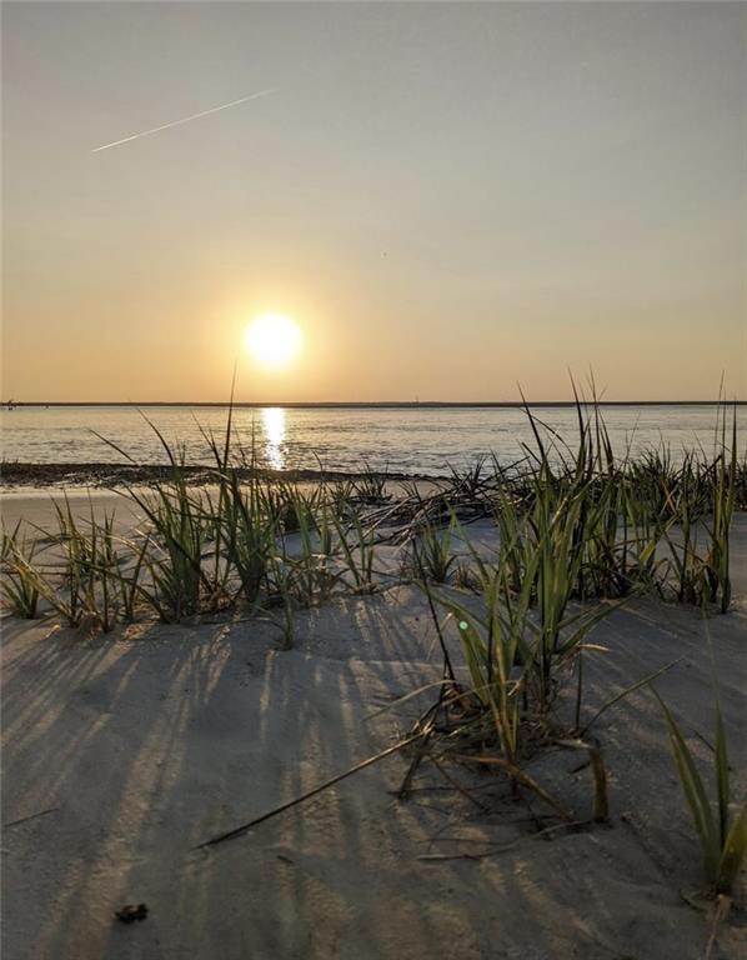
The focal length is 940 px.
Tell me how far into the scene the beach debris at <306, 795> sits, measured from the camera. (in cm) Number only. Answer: 132
